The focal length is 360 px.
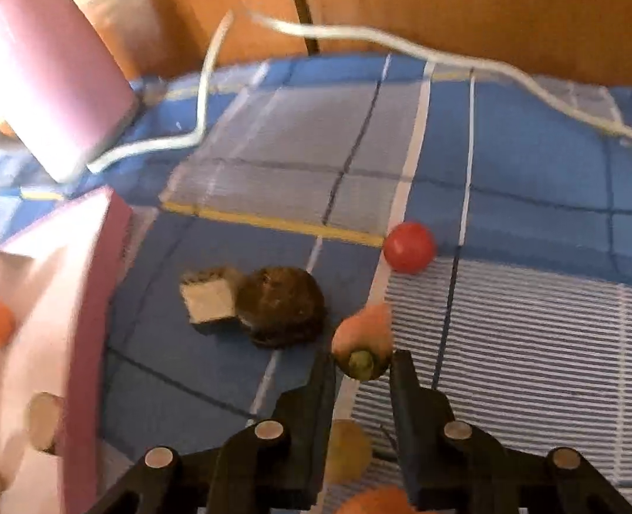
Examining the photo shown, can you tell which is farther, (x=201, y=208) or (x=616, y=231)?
(x=201, y=208)

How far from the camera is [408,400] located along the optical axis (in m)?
0.087

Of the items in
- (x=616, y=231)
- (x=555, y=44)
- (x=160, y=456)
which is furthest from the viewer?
(x=555, y=44)

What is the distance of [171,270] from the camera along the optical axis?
0.711 feet

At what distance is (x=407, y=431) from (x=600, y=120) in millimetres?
281

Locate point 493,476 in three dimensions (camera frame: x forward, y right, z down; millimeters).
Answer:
(56, 34, 44)

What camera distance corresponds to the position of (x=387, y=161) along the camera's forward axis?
0.228 metres

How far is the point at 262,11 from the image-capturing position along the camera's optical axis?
32.7 centimetres

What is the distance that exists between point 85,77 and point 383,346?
382mm

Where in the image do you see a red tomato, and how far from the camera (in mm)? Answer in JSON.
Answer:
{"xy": [409, 246], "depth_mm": 169}

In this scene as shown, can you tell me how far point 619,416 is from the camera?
0.109 meters

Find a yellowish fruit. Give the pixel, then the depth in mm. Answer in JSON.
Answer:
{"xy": [348, 449], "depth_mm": 122}

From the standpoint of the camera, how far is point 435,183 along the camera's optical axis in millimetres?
209

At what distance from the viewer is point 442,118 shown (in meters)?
0.235

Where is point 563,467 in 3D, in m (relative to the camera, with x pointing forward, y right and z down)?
(0.053, 0.051, 0.045)

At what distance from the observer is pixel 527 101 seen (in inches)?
8.15

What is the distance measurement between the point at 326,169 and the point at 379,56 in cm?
14.9

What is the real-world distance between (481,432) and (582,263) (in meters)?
0.140

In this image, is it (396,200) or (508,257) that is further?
(396,200)

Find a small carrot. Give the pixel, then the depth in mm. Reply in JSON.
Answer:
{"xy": [364, 333], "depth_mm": 114}
